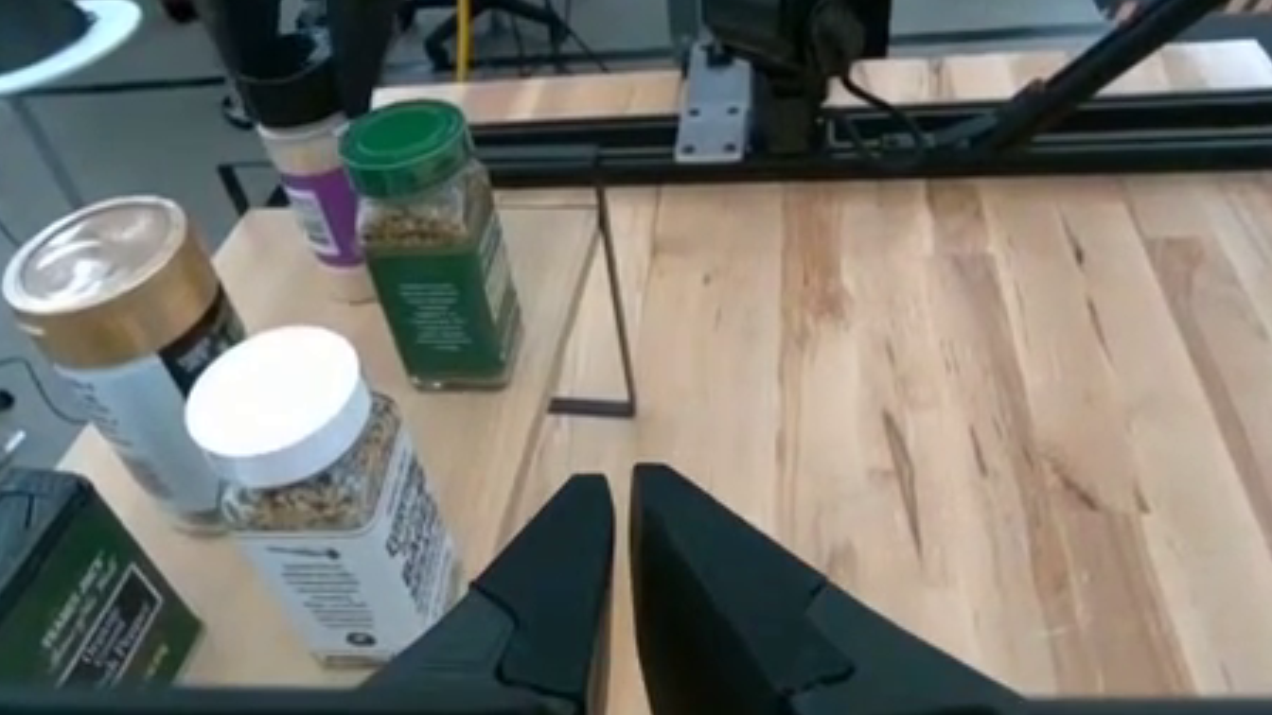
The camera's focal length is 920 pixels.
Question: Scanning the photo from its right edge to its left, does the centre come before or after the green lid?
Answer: Before

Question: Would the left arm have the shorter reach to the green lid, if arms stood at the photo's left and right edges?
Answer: Yes

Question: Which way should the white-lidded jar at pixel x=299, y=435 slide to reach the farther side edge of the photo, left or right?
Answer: Right

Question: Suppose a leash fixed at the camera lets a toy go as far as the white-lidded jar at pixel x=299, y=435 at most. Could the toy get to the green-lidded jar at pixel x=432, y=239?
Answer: No

